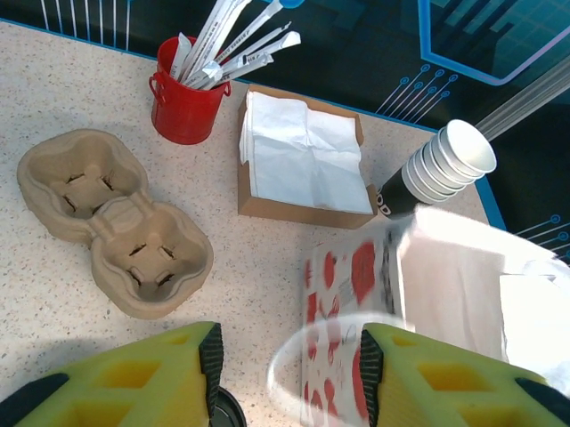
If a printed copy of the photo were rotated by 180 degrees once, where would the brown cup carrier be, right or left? right
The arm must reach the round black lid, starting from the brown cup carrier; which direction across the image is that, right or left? right
